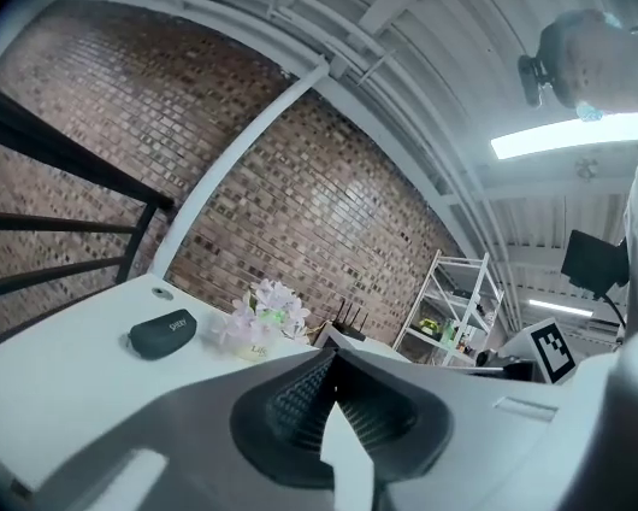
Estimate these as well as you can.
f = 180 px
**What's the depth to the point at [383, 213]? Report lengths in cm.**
158.5 cm

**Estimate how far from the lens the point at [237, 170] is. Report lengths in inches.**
44.2 in

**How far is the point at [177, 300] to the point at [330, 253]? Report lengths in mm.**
1097 mm

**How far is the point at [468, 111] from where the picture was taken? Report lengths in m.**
1.091 m

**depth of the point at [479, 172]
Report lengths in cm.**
149.0 cm

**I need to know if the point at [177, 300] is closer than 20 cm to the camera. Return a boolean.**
False

